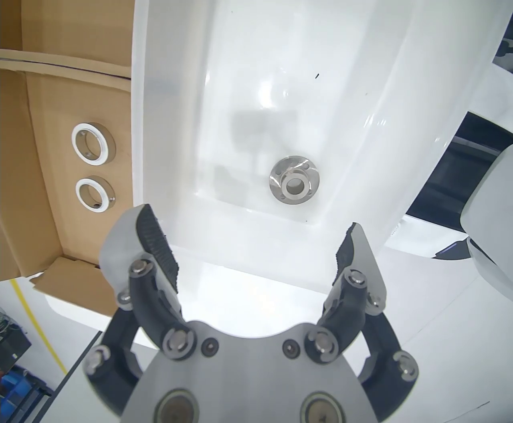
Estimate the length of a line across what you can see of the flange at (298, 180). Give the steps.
Real size ≈ 5.6 cm
Opposite edges: (269, 180), (319, 180)
Apparent size = 319 − 269 = 50 px
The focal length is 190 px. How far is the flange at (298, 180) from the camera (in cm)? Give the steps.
Distance from the camera = focal length × real size / apparent size = 190 × 5.6 / 50 = 21.3 cm
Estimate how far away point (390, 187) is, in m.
0.22
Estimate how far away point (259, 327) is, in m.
0.37
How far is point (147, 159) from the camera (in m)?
0.14
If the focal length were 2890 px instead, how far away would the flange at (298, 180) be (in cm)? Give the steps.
Distance from the camera = focal length × real size / apparent size = 2890 × 5.6 / 50 = 323.7 cm
